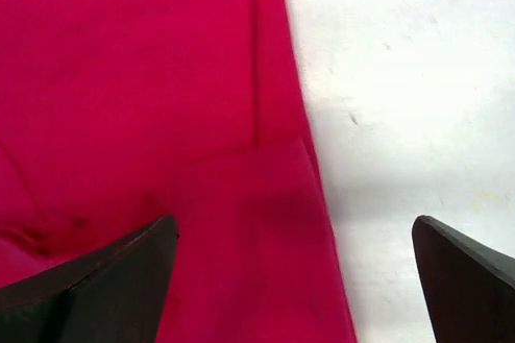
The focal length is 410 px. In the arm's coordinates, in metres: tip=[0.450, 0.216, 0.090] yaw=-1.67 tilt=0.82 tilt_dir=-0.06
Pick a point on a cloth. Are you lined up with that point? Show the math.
Cloth: pixel (128, 95)
Going straight down, the gripper lands at: (299, 206)
Offset right in the image ≈ -0.087 m
Offset up in the image ≈ 0.056 m
Image right, in the arm's axes = (cos(yaw), sin(yaw)) = (cos(-1.67), sin(-1.67)) = (-0.099, -0.995)
Image up, in the arm's axes = (-sin(yaw), cos(yaw)) = (0.995, -0.099)
Move = offset right * image right + offset up * image up = -0.087 * (-0.099, -0.995) + 0.056 * (0.995, -0.099) = (0.064, 0.081) m
Goal = tip + move = (0.450, 0.216) + (0.064, 0.081) = (0.514, 0.297) m
Distance to move = sqrt(0.064^2 + 0.081^2) = 0.103 m
Lined up (within 0.02 m)? 0.103 >= 0.02, so no
